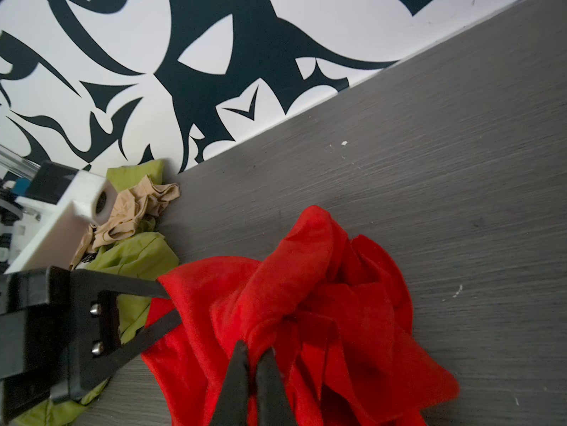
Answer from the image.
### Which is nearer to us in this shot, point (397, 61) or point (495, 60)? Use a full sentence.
The nearer to the camera, of point (397, 61) and point (495, 60), is point (495, 60).

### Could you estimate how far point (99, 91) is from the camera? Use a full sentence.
Seen from the camera, point (99, 91) lies at a depth of 426 mm.

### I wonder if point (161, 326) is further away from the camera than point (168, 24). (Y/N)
N

